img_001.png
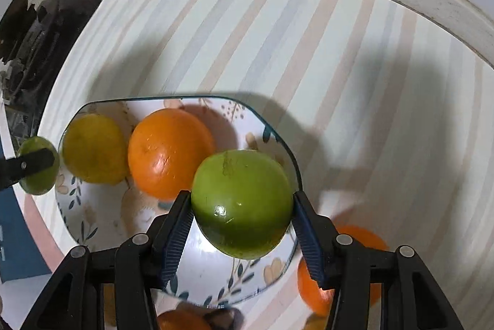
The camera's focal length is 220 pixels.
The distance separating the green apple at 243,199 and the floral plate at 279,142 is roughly 2.2 inches.
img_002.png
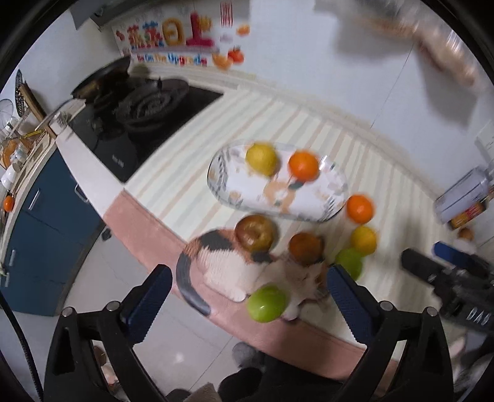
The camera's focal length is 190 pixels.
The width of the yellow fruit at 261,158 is 2.5 inches.
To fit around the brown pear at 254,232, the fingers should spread 2.5 inches.
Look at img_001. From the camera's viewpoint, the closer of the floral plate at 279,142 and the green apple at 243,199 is the green apple.
